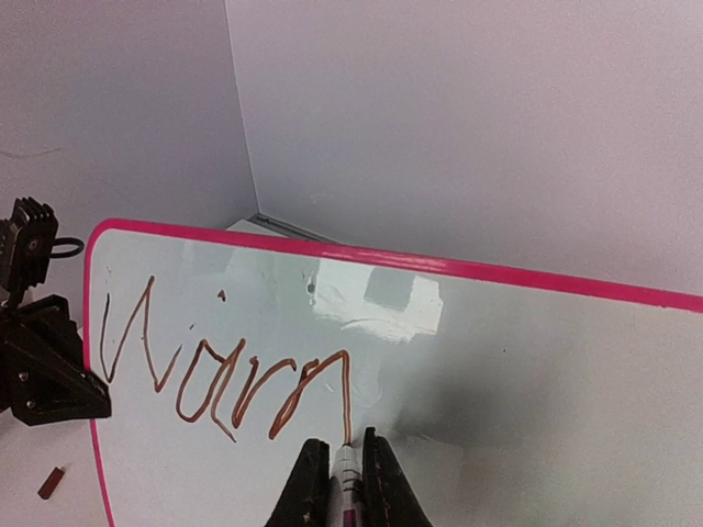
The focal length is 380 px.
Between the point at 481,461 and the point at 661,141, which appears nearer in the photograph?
the point at 481,461

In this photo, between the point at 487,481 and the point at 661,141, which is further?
the point at 661,141

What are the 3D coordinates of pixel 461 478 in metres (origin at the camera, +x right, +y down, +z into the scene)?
(0.045, 0.081, 0.124)

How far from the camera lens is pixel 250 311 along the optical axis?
0.151m

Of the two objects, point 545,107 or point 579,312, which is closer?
point 579,312

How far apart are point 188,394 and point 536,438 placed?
0.498 ft

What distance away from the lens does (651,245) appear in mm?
325

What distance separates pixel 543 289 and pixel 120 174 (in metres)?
0.573

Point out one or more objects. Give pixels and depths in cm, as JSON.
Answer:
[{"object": "marker", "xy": [347, 483], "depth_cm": 7.7}]

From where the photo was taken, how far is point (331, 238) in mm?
663

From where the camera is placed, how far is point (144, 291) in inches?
6.70

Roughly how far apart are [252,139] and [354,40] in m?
0.300

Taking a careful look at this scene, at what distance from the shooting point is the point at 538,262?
43.5 cm

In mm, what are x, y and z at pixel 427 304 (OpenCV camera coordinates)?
(29, 14, 129)

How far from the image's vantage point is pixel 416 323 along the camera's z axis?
13.0cm

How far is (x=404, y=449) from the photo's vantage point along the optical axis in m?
0.131

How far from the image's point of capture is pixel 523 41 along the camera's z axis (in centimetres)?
31.1

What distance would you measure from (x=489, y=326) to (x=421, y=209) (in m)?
0.404
